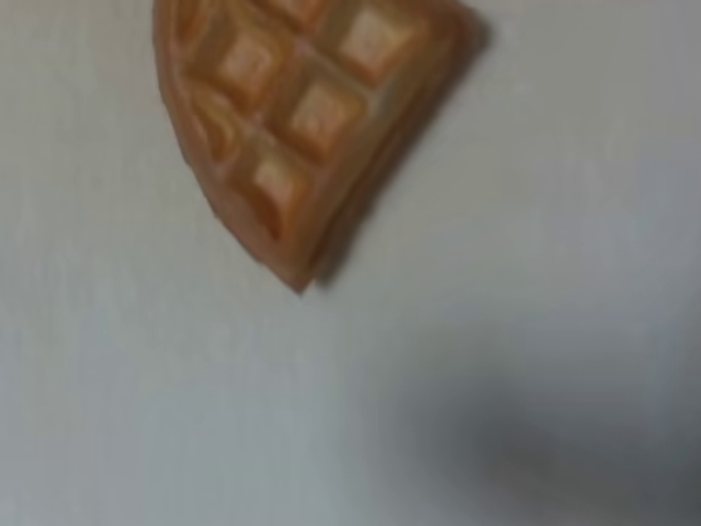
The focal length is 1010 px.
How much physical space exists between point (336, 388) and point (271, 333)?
0.025 meters

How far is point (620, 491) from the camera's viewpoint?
29.4 cm

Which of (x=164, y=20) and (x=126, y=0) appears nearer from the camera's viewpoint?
(x=164, y=20)

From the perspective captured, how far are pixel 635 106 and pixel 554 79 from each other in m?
0.023

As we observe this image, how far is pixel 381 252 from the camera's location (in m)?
0.291

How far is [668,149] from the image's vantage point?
287mm

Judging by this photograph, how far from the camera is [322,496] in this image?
0.296 meters

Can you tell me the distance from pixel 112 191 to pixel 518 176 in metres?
0.116

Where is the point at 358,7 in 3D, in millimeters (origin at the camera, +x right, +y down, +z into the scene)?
(2, -64, 256)

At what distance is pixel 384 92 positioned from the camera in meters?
0.259

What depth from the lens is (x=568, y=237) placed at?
289mm

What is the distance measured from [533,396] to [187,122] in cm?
12.5

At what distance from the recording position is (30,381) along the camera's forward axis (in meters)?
0.295

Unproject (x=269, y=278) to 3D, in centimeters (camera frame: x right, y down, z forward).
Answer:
(-2.3, 0.4, 29.2)

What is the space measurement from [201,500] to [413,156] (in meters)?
0.118

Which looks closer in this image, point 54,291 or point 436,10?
point 436,10

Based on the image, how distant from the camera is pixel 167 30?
0.843 feet

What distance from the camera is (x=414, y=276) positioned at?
291 millimetres

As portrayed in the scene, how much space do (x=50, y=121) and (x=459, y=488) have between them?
159mm

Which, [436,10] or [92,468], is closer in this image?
[436,10]

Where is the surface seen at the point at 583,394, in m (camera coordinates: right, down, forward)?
(0.067, 0.038, 0.292)
